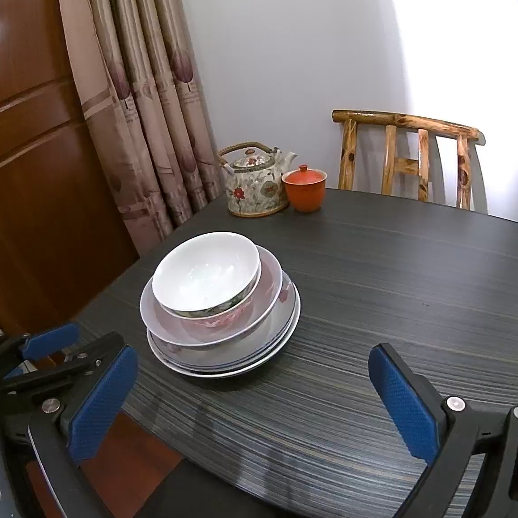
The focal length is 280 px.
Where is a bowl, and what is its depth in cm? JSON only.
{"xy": [203, 277], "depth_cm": 28.2}
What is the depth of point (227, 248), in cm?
29.7
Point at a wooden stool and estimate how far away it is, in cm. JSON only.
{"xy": [394, 122], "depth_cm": 56.6}
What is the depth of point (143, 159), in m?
0.783
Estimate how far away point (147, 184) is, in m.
0.824
